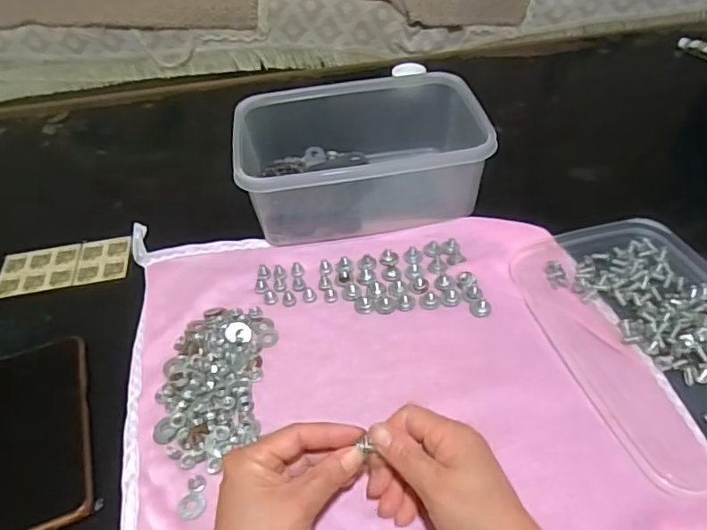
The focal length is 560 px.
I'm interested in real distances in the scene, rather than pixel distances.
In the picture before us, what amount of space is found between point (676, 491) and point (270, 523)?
26.3 centimetres

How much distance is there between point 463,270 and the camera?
507 millimetres

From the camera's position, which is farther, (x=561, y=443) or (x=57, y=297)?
(x=57, y=297)

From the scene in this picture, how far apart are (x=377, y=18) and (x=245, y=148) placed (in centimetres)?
71.5

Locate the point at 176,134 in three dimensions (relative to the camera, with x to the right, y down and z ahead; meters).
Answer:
(-0.228, -0.168, 0.716)

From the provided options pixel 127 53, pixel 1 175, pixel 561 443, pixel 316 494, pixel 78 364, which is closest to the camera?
pixel 316 494

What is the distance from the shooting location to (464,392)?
429 millimetres

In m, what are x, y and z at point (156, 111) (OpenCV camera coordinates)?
(-0.266, -0.207, 0.753)

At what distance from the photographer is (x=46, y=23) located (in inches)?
44.24

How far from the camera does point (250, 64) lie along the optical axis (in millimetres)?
1212

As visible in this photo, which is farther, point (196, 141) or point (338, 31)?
point (338, 31)

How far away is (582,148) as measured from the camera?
2.613 ft

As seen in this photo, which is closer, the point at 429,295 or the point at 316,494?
the point at 316,494

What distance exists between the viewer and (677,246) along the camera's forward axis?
506mm

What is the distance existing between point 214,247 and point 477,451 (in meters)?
0.332

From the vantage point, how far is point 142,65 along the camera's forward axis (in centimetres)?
118.2

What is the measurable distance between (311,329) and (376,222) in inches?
5.49

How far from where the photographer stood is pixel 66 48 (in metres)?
1.139

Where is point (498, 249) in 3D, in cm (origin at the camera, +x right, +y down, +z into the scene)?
(13.4, -1.4, 51.4)

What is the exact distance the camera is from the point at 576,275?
0.495 m

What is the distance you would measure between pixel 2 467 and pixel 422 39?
109.7 centimetres

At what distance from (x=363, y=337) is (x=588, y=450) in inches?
7.43

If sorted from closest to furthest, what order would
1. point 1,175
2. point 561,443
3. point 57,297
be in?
point 561,443
point 57,297
point 1,175
